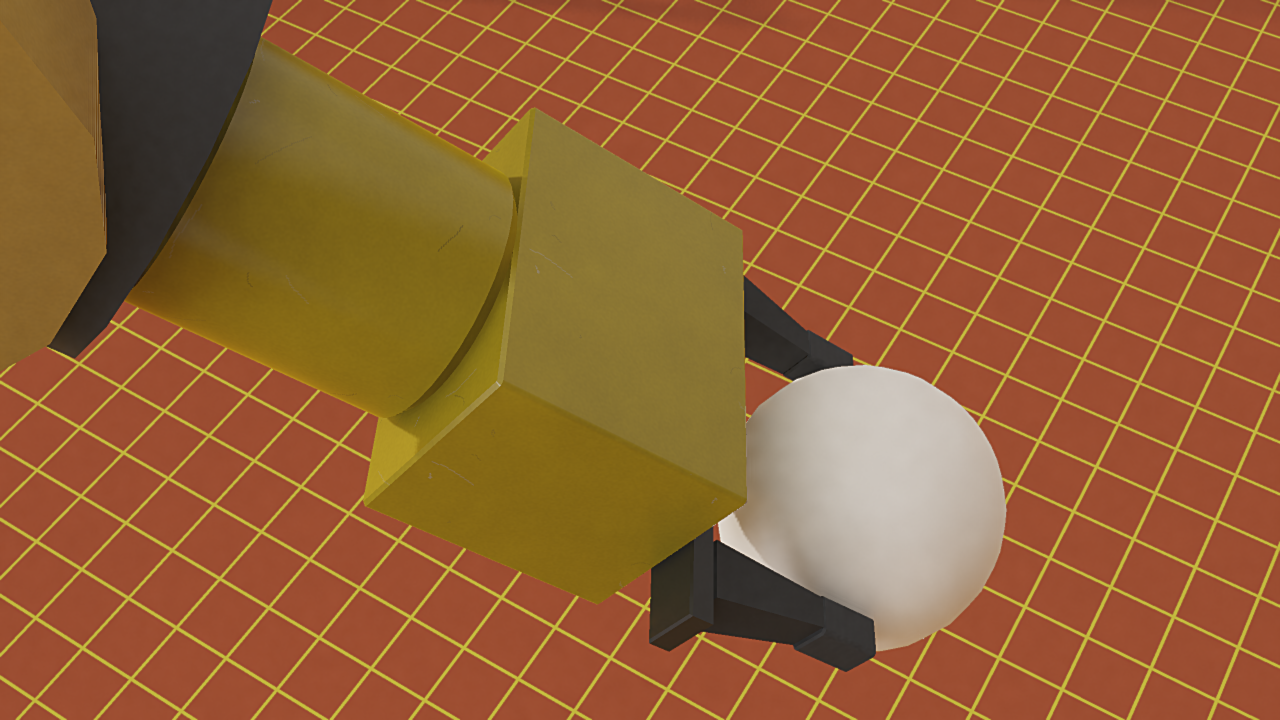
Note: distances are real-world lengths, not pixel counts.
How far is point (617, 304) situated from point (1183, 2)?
0.594 meters

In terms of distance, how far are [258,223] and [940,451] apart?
15.4 centimetres

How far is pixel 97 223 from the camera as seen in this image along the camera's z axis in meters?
0.227

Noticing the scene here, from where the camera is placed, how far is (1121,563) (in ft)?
1.897

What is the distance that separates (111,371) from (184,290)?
1.352 feet

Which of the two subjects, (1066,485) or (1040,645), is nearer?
(1040,645)

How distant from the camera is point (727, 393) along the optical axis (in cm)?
30.1

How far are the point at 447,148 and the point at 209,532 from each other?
1.163 feet

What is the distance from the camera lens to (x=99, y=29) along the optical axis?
0.757 feet

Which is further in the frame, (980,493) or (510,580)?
(510,580)

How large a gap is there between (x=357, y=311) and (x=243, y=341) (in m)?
0.023

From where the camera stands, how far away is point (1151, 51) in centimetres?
75.9

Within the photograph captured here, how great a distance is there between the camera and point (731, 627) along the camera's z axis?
1.008 ft

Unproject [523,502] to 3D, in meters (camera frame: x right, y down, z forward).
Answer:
(-0.023, 0.028, 0.289)

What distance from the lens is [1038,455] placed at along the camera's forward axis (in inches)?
24.00

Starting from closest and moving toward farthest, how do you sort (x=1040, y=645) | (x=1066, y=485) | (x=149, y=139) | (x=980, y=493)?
(x=149, y=139)
(x=980, y=493)
(x=1040, y=645)
(x=1066, y=485)

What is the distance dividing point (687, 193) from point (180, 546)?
0.278 meters

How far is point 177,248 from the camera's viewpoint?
25.5 cm

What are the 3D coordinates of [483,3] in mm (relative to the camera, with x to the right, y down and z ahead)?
(-83, -189, 792)

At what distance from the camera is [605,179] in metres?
0.313

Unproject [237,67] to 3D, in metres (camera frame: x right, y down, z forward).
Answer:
(-0.065, -0.047, 0.242)

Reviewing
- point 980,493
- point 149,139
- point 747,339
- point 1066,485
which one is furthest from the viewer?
point 1066,485
